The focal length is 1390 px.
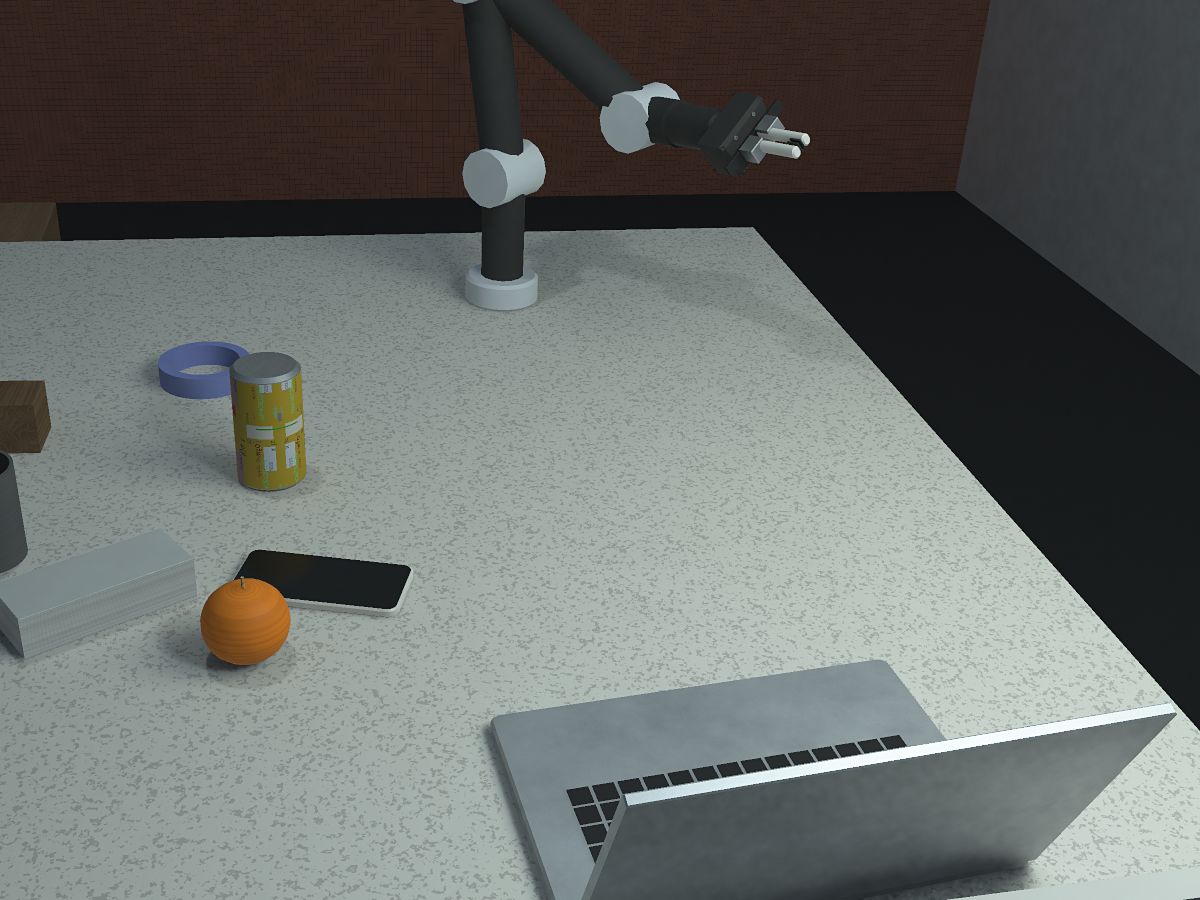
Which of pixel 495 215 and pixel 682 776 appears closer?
pixel 682 776

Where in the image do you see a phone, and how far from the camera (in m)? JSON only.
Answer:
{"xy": [331, 582], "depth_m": 1.202}

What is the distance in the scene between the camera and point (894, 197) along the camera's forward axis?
518.5 cm

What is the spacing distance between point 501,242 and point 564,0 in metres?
3.173

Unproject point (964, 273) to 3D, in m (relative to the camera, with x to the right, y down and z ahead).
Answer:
(1.186, -0.574, 4.521)

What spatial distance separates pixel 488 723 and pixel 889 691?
31.9cm

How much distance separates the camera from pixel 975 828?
873 millimetres

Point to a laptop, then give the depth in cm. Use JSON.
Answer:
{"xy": [800, 808], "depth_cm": 77.0}

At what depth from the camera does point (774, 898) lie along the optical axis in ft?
2.896

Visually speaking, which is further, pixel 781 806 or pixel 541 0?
pixel 541 0

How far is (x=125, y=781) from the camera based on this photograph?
98.6cm

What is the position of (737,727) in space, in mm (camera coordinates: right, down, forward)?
(105, 211, 1056)

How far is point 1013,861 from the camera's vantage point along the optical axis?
94.9cm

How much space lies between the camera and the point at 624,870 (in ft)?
2.552

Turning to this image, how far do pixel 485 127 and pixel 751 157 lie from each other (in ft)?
1.154

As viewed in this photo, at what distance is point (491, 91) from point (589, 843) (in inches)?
39.48

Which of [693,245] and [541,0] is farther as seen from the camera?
[693,245]

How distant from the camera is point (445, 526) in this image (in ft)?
4.288

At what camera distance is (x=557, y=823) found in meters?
0.956
